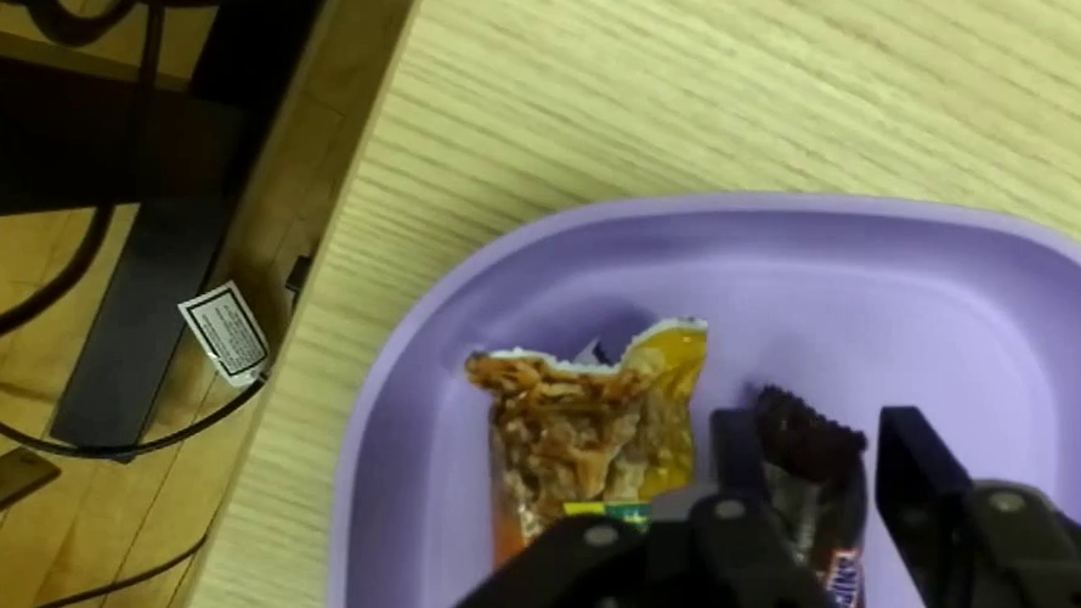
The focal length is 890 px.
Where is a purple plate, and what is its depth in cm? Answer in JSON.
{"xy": [943, 345], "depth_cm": 21.1}
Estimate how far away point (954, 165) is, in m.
0.203
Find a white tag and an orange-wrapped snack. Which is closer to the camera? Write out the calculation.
White tag: at (227, 332), depth ≈ 82.0 cm
Orange-wrapped snack: at (584, 449), depth ≈ 17.4 cm
Comparison: 17.4 < 82.0
Closer: orange-wrapped snack
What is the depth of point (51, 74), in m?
0.387
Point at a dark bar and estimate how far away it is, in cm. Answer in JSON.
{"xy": [825, 508], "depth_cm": 18.1}
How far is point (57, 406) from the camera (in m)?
0.806
